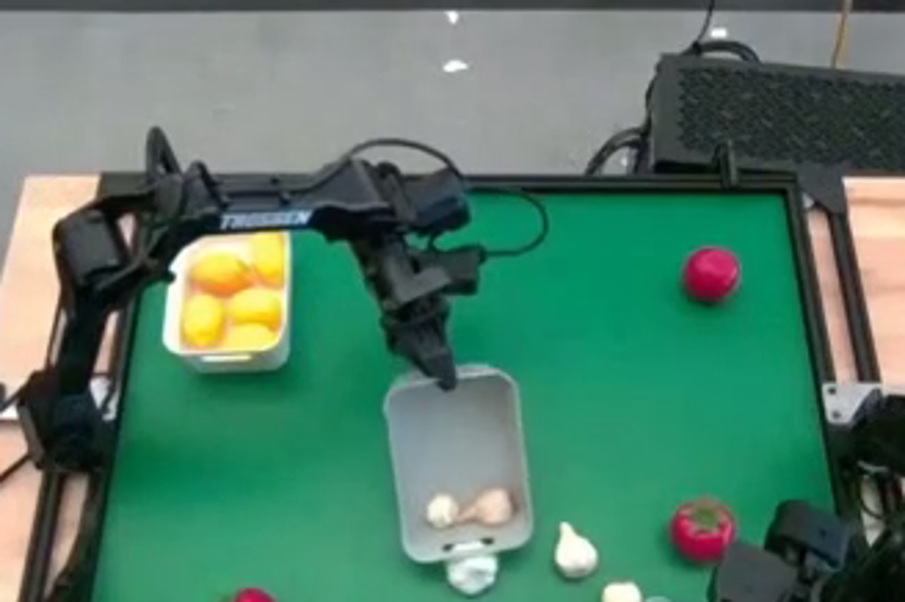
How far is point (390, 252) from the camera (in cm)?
90.1
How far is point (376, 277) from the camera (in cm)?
90.3
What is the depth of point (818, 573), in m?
0.649
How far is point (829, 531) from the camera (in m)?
0.719
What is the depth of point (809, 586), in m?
0.649
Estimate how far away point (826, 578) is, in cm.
64.0
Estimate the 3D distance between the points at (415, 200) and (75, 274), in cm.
33.6
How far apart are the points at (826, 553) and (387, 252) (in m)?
0.488
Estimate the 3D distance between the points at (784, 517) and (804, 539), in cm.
2.3
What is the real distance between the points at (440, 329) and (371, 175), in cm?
16.7
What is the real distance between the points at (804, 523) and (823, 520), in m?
0.020
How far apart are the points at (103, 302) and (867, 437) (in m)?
0.747
